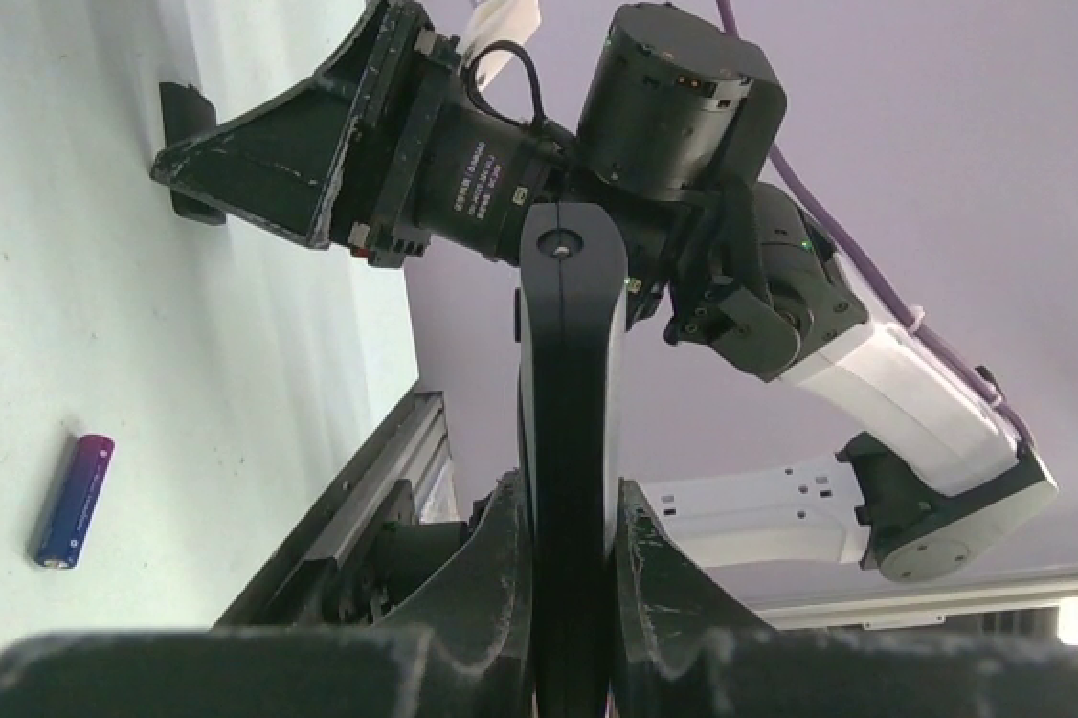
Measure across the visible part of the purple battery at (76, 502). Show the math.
Physical size ≈ 4.4 cm
Edges: (52, 567), (101, 437)
Size in pixels = √((101 − 52)² + (567 − 437)²) = 139 px
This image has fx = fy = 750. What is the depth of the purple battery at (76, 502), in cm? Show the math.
Distance = focal length × physical size ÷ size in pixels = 750 × 4.4 ÷ 139 = 23.7 cm
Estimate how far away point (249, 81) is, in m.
0.405
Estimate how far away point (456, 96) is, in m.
0.304
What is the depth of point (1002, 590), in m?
0.913
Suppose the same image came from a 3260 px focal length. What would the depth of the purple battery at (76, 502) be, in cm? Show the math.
Distance = focal length × physical size ÷ size in pixels = 3260 × 4.4 ÷ 139 = 103.2 cm
